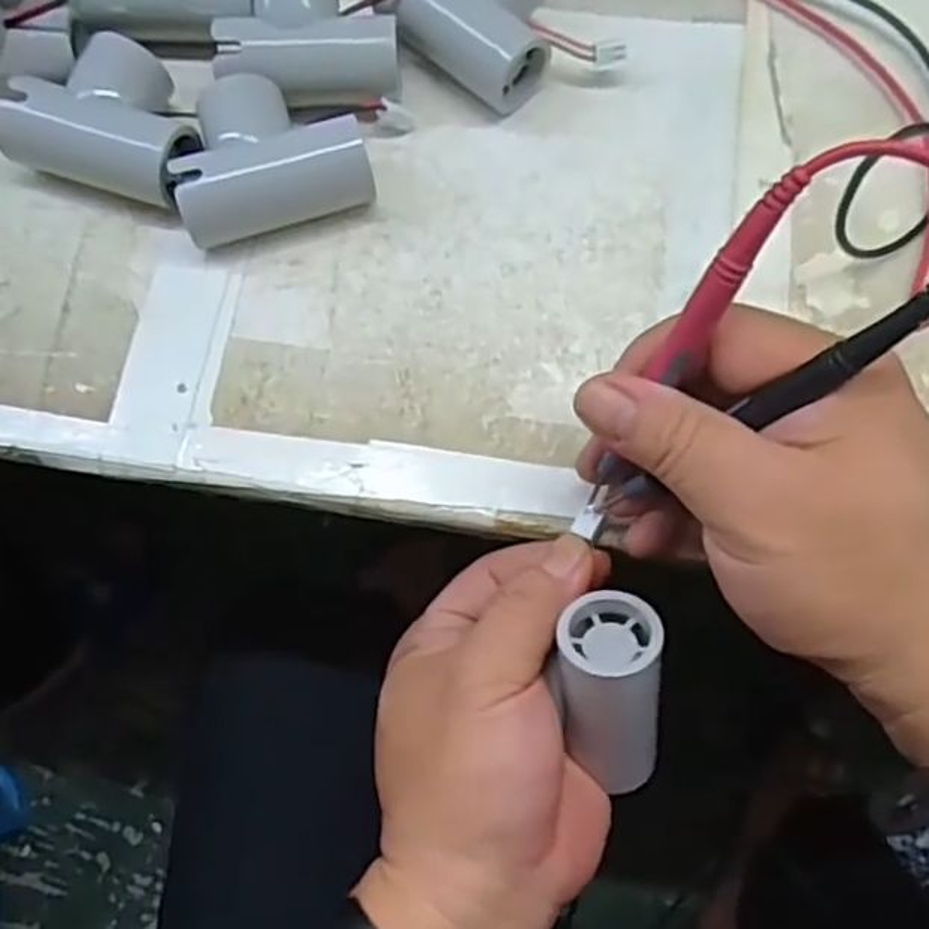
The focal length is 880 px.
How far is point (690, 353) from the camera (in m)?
0.255
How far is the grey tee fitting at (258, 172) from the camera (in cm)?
35.1
